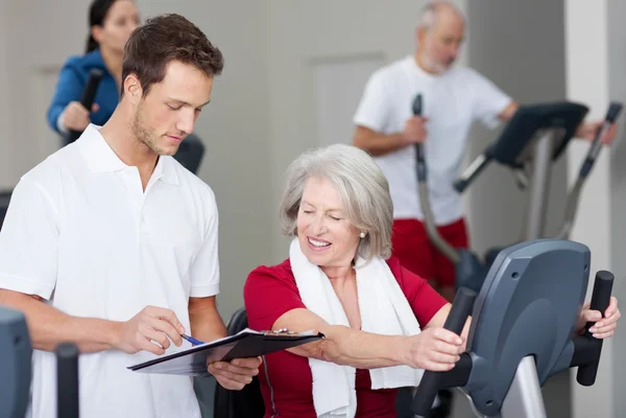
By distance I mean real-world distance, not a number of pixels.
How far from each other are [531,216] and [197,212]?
7.15 ft

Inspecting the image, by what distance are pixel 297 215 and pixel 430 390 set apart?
68 cm

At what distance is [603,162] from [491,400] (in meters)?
2.31

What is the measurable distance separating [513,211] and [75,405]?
17.1 feet

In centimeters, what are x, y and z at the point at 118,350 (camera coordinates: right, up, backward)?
(-39, -29, -196)

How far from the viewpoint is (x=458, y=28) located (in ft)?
13.2

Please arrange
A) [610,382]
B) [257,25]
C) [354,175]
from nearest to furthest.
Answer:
[354,175] → [610,382] → [257,25]

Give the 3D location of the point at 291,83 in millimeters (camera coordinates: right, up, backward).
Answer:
(-138, 813, -6234)

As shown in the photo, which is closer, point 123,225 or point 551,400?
point 123,225

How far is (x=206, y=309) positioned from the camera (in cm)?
220

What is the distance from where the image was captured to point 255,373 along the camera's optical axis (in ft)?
6.53

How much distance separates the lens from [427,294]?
2.29m

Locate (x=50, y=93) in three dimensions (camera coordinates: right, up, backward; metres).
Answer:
(-1.57, 0.69, -5.78)

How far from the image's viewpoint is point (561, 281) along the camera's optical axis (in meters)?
1.78

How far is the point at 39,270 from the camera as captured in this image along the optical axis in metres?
1.86

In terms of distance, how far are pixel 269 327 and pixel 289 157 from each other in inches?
167

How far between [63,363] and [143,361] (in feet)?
2.28

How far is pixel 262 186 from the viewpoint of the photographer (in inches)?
240

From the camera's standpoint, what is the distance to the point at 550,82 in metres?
6.34

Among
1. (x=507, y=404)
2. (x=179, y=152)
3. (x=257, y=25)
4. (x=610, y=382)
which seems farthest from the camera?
(x=257, y=25)

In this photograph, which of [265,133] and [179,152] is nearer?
[179,152]

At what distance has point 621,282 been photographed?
11.4ft

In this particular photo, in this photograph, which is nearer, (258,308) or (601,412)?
(258,308)
